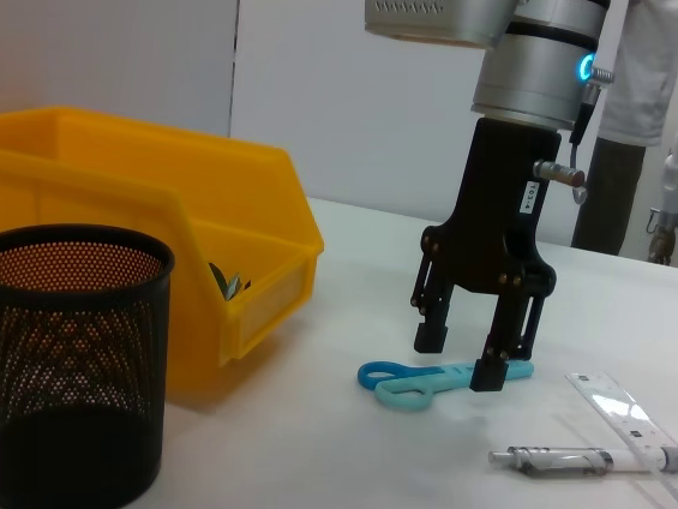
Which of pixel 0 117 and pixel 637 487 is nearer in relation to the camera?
pixel 637 487

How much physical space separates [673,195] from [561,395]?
195.1cm

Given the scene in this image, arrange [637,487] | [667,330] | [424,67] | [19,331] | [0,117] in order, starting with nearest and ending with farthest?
1. [19,331]
2. [637,487]
3. [0,117]
4. [667,330]
5. [424,67]

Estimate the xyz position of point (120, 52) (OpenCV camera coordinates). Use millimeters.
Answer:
(-181, -168, 603)

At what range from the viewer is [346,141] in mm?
812

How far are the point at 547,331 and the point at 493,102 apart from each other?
0.254 m

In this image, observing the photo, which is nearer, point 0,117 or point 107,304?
point 107,304

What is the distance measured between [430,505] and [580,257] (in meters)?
0.458

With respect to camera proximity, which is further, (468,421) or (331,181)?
(331,181)

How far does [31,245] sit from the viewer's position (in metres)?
0.331

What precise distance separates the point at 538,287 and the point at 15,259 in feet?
0.821

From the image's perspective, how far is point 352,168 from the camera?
81.9 centimetres

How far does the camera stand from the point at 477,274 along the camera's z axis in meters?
0.379

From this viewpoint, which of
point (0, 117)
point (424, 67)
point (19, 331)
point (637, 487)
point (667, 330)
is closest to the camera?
point (19, 331)

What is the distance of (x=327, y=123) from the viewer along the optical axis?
2.657 feet

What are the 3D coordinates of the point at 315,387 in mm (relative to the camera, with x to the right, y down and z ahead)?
(-14, 79, 433)

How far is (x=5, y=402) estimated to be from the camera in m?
0.287

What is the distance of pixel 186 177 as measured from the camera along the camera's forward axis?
0.499m

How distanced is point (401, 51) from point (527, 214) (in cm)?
45.1

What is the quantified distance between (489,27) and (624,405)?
0.778 ft

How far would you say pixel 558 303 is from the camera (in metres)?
0.615

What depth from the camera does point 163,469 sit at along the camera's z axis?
1.127ft

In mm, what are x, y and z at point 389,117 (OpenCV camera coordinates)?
(55, -149, 793)
